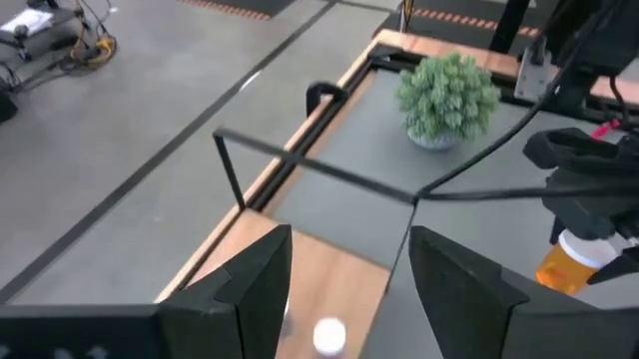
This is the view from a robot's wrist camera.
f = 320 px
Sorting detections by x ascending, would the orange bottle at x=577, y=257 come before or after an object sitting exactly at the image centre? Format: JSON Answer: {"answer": "after"}
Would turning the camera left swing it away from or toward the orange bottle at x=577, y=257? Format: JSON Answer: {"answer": "away from"}
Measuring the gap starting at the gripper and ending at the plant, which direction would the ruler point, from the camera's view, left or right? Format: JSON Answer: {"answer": "right"}
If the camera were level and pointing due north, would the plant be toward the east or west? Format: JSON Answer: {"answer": "east"}
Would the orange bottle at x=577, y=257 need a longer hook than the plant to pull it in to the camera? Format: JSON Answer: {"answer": "no"}
